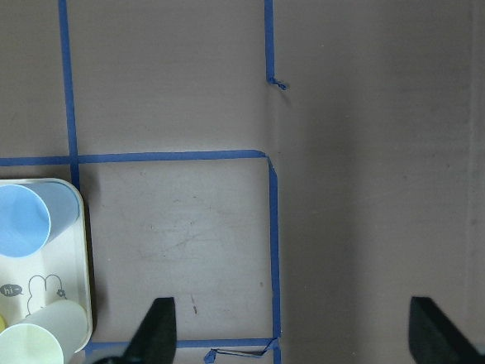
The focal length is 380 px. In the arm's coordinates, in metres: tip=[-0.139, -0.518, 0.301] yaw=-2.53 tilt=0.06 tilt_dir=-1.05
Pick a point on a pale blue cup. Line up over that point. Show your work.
Pale blue cup: pixel (37, 211)
Where the gripper would land: (277, 201)
Offset right in the picture ≈ -0.292 m
Offset up in the picture ≈ -0.007 m
Picture right, in the arm's axes = (cos(yaw), sin(yaw)) = (cos(-2.53), sin(-2.53)) = (-0.819, -0.574)
Picture up, in the arm's axes = (-sin(yaw), cos(yaw)) = (0.574, -0.819)
Move = offset right * picture right + offset up * picture up = -0.292 * (-0.819, -0.574) + (-0.007) * (0.574, -0.819) = (0.235, 0.173) m
New position = tip + move = (-0.139, -0.518) + (0.235, 0.173) = (0.096, -0.345) m
Length of the move = sqrt(0.235^2 + 0.173^2) = 0.292 m
Lined up already (within 0.02 m)? 0.292 >= 0.02, so no
